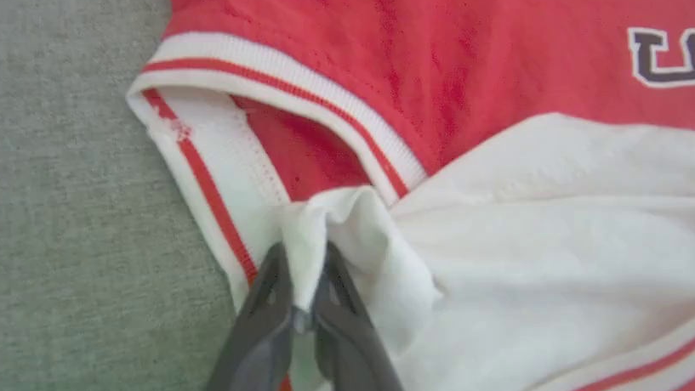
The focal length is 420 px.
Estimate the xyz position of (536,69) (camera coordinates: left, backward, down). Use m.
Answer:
(-0.053, -0.129, -0.036)

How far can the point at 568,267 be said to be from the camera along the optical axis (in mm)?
110

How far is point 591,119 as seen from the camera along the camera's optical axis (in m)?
0.13

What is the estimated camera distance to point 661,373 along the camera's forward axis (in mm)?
114

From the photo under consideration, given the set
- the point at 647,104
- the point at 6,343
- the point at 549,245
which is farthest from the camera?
the point at 647,104

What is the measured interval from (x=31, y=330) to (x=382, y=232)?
7.7cm

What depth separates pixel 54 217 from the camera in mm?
82

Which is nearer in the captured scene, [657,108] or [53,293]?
[53,293]

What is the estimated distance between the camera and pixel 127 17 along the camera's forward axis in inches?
3.96

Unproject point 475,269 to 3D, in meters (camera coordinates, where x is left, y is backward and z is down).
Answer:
(-0.030, -0.102, 0.018)

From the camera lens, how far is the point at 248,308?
0.08 meters

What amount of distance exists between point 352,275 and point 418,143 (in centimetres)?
3.9

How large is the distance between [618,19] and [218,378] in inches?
6.27

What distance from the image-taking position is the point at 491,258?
10.5cm

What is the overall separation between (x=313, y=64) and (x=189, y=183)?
0.137ft

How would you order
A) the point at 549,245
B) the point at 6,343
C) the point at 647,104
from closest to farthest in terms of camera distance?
the point at 6,343, the point at 549,245, the point at 647,104

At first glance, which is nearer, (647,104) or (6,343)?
(6,343)

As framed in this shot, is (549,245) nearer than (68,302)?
No

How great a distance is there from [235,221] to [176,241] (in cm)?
1.4

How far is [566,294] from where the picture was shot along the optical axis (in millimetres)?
111

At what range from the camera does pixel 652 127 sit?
133mm

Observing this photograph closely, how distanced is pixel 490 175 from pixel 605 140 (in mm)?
38

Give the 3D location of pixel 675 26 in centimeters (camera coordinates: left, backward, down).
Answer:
(-10.8, -15.2, -5.6)
